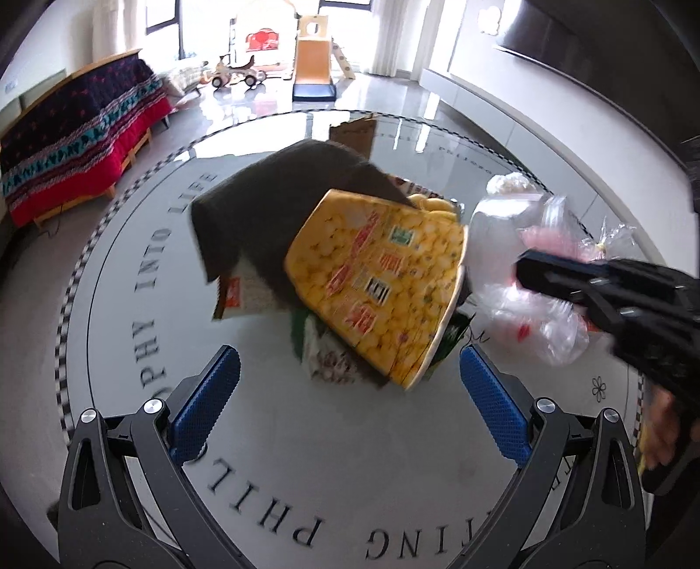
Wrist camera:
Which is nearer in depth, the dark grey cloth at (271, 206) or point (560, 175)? Looking at the dark grey cloth at (271, 206) and point (560, 175), what sits nearer the lens is the dark grey cloth at (271, 206).
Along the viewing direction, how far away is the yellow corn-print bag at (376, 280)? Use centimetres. The z-distance from the camera to the yellow corn-print bag at (376, 280) is 13.8 centimetres.
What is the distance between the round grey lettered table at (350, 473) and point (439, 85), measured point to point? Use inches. The 3D distance between the round grey lettered table at (350, 473) and point (439, 85) comes to 91.8 inches.
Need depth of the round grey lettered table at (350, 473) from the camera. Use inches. In this image, the depth of the round grey lettered table at (350, 473) is roughly 5.2 inches.
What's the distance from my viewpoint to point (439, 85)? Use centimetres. The distance from the camera to point (439, 85) is 163.0 centimetres.
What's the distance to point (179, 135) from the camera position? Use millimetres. In camera coordinates, point (179, 135) has a depth of 1214 millimetres.
